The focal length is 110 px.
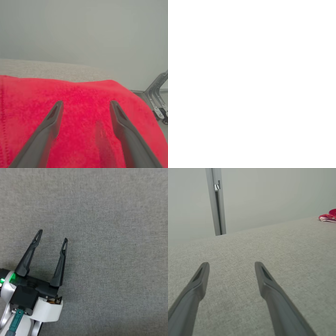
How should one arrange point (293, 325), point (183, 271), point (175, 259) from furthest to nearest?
1. point (175, 259)
2. point (183, 271)
3. point (293, 325)

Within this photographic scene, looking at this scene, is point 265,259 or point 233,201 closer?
point 265,259

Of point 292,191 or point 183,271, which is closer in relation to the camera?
point 183,271

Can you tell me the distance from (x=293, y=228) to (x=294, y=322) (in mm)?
312

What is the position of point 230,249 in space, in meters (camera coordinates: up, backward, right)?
(0.005, -0.224, -0.043)

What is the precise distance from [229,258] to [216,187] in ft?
1.566

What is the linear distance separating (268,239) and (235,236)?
0.082 metres

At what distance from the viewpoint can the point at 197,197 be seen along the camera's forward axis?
501 mm

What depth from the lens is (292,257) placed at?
7.86 inches

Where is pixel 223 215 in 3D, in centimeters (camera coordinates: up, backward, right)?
(19.0, -59.3, -14.8)

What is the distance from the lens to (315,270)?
0.171 m

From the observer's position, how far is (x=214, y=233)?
616 millimetres

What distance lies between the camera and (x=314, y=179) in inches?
30.06

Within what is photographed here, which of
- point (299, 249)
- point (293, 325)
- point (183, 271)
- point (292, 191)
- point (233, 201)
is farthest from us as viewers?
point (292, 191)

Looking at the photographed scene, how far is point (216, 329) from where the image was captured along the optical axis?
0.096 m

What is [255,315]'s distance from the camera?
0.360 feet

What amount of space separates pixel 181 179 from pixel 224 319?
0.567m

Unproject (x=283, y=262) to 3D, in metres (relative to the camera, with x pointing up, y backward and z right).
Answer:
(-0.017, -0.185, 0.048)

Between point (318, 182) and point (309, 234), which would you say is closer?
point (309, 234)

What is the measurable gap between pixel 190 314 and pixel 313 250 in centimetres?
22.2

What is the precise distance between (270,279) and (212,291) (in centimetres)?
8.2

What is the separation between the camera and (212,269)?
168 millimetres

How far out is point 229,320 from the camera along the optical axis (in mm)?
104
